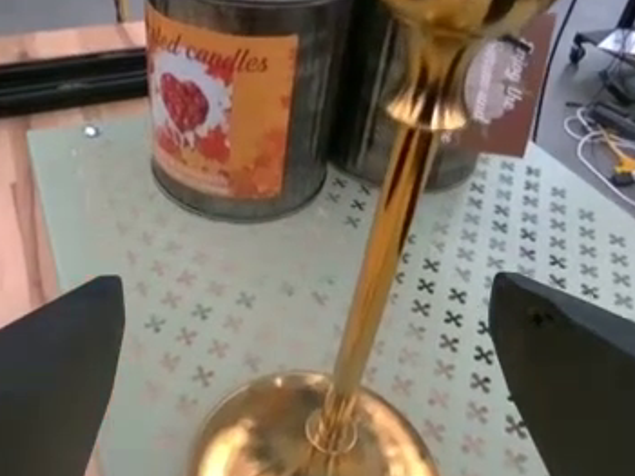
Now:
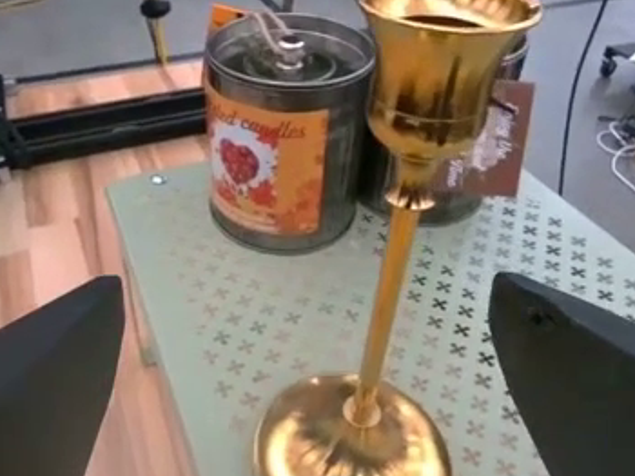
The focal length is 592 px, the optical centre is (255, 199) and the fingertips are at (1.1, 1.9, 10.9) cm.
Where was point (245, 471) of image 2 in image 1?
out of view
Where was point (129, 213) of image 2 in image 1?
[52, 168]
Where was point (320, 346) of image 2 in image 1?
[279, 336]
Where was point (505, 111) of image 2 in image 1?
[517, 48]
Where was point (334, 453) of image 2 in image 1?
out of view
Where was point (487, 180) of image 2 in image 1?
[489, 136]
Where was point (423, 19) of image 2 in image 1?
out of view
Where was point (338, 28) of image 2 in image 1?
out of view
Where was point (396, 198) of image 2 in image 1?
[409, 103]
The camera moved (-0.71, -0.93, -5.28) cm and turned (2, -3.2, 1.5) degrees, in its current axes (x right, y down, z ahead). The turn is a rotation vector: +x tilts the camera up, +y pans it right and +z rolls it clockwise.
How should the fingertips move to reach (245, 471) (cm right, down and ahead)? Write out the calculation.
Same point in image 1: out of view, so can't triangulate
Depth by eye ~ 20.4 cm
Right of the camera = (x - centre x) * depth / focal length = (245 - 255) * 20.4 / 592 = -0.3 cm
Down from the camera = (y - centre y) * depth / focal length = (471 - 199) * 20.4 / 592 = 9.4 cm
Offset = (right, down, depth) - fingertips = (-0.3, 9.4, 20.4) - (1.1, 1.9, 10.9) = (-1.4, 7.5, 9.5) cm
Would closing now pinch that exact spot? no
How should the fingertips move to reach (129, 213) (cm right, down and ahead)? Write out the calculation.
Same point in image 1: (52, 168)
Lens distortion: small
Without the rotation = (52, 168) rotated by (-2, 3.2, -1.5) degrees = (88, 194)
Disparity in x = 88 - 129 = -41 px
Pixels from centre = 88 - 255 = -167 px
Depth = (focal length * move right - pixels from centre * move ahead) / disparity = (592 * (-0.71) - (-167) * (-5.28)) / (-41) = (-420.32 - 881.76) / (-41) = -1302.08 / (-41) = 31.8 cm
Right of the camera = (x - centre x) * depth / focal length = (129 - 255) * 31.8 / 592 = -6.8 cm
Down from the camera = (y - centre y) * depth / focal length = (213 - 199) * 31.8 / 592 = 0.8 cm
Offset = (right, down, depth) - fingertips = (-6.8, 0.8, 31.8) - (1.1, 1.9, 10.9) = (-7.9, -1.1, 20.9) cm
Would closing now pinch that exact spot? no
